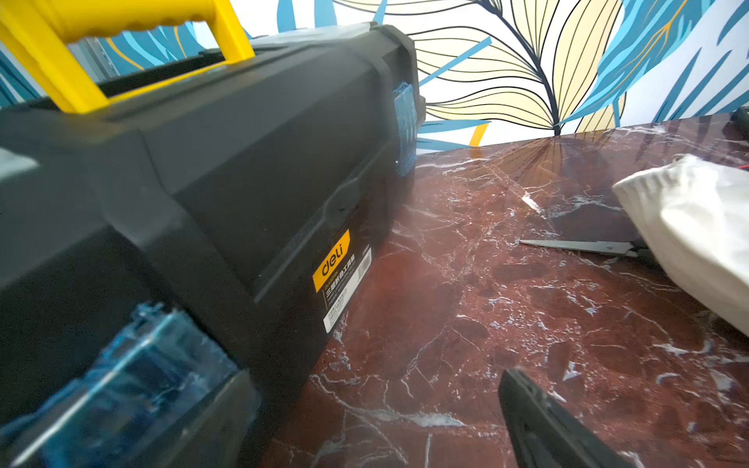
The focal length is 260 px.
Find how much the cloth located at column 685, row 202 is above or below the end effector axis, per the wrist camera.
Up 3.3 cm
Where does the cloth sit laterally compared with the fingertips?
Right 18.6 cm
How far from the camera would you say the cloth is?
Approx. 15.6 cm
